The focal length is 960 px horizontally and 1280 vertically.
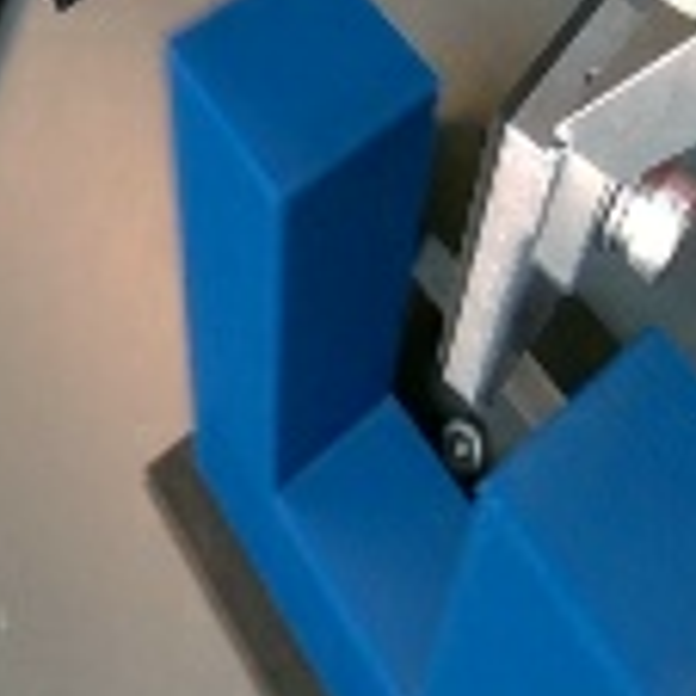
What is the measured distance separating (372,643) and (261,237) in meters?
0.064

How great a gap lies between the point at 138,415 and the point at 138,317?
0.022m

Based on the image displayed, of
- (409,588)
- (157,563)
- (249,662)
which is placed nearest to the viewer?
(409,588)

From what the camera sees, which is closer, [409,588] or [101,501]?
[409,588]

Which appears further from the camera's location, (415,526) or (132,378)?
(132,378)

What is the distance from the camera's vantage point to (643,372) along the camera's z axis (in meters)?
0.125

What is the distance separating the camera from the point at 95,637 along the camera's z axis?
28.8 cm

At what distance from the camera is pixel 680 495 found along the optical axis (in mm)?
118

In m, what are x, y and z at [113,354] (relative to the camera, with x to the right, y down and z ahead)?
(-0.071, 0.001, 0.284)

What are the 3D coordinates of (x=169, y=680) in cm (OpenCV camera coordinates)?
(-5.1, 7.2, 27.2)

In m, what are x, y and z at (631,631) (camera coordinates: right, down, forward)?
(0.031, 0.023, 0.110)

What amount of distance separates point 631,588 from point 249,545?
0.374 feet

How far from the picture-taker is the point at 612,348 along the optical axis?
0.199 metres

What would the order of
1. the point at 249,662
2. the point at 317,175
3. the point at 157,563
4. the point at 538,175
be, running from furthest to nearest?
the point at 157,563 > the point at 249,662 > the point at 317,175 > the point at 538,175

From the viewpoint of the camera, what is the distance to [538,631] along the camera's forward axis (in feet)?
0.390

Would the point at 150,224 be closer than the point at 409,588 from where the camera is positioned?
No

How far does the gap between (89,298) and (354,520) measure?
5.36 inches

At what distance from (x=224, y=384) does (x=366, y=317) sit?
31 mm

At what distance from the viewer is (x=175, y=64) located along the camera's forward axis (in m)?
0.144

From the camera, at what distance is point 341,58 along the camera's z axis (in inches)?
5.71

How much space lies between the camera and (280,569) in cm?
20.2

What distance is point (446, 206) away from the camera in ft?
0.738

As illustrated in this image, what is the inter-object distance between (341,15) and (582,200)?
0.169ft
